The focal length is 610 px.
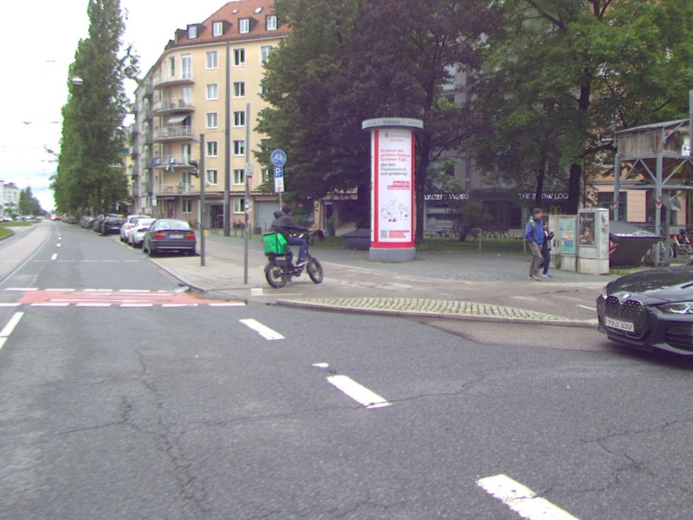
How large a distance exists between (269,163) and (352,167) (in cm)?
370

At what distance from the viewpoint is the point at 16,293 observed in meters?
11.4

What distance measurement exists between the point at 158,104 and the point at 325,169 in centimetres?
4068

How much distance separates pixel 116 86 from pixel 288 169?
46.4 metres

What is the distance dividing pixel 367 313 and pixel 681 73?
52.0 feet

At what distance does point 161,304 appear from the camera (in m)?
10.4

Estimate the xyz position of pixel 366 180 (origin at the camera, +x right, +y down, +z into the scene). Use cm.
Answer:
(82, -318, 2514)

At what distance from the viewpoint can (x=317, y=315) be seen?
938 cm

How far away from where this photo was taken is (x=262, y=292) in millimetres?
12270

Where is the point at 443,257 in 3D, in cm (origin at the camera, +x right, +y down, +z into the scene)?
(315, -8, 1961)

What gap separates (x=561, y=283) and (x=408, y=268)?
443 cm

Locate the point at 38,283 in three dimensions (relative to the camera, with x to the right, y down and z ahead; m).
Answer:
(-6.58, 0.47, 13.31)

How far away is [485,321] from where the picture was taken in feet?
29.6

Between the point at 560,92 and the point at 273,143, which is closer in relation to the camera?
the point at 560,92

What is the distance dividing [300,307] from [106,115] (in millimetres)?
61957

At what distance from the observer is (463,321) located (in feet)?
29.7

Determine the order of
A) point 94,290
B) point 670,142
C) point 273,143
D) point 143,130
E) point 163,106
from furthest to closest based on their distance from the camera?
point 143,130 → point 163,106 → point 273,143 → point 670,142 → point 94,290

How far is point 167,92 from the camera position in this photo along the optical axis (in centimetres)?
6102

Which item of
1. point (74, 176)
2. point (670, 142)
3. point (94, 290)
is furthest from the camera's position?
point (74, 176)

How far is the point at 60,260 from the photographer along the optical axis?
19511 millimetres

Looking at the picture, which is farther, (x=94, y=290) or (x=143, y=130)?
(x=143, y=130)

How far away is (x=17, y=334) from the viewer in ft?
25.2

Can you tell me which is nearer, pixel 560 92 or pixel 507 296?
pixel 507 296
